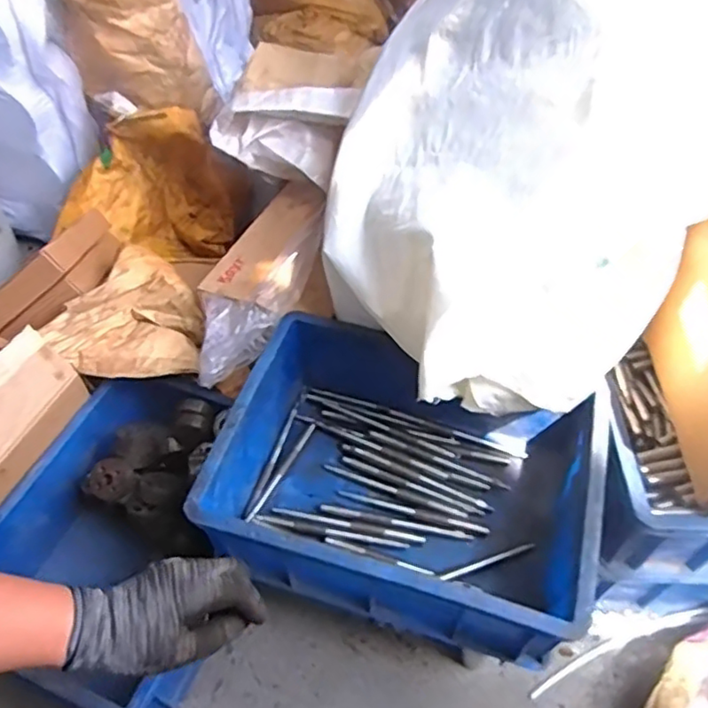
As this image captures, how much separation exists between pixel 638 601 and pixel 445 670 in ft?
0.88

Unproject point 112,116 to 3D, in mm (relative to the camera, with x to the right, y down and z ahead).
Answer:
(-389, -381, 1002)

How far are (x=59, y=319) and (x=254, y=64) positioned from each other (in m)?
0.48

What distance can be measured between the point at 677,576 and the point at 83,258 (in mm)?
894

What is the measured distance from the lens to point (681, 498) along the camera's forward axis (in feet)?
2.10

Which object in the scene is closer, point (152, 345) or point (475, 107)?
point (475, 107)

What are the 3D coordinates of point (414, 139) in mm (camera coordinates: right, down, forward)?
(69, -243, 708)

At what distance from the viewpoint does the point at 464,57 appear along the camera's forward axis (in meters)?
0.68

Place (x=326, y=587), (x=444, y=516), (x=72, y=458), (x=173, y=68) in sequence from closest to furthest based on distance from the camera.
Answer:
(x=326, y=587), (x=444, y=516), (x=72, y=458), (x=173, y=68)

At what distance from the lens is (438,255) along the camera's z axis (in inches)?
22.51

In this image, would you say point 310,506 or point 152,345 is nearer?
point 310,506

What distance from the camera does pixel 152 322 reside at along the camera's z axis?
908 mm

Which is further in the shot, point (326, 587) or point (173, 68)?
point (173, 68)

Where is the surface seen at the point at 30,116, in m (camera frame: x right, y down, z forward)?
(-0.538, -0.395, 1.036)

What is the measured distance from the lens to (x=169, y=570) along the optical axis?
0.52m

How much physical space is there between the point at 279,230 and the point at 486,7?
408 millimetres

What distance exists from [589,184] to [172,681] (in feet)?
2.40

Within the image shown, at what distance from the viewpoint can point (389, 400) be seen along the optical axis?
85.0 centimetres

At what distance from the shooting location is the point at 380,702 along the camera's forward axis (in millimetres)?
769

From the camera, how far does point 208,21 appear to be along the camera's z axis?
119.7 centimetres

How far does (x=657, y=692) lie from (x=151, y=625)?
1.850ft

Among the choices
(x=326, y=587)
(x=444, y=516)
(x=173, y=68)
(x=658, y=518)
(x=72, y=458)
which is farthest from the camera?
(x=173, y=68)

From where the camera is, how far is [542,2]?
0.62 metres
